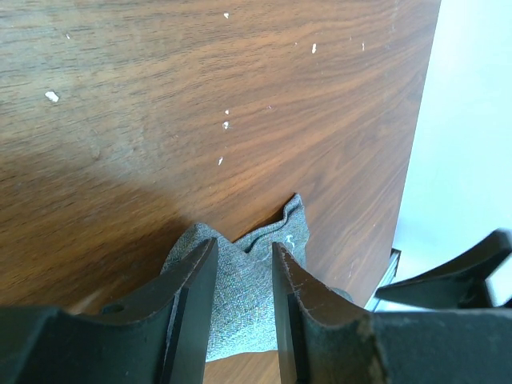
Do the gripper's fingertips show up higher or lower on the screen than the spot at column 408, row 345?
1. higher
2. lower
1
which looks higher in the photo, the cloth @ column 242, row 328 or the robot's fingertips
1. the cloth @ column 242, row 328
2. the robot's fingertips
2
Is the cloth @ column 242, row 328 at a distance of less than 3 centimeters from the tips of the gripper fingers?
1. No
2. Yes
1
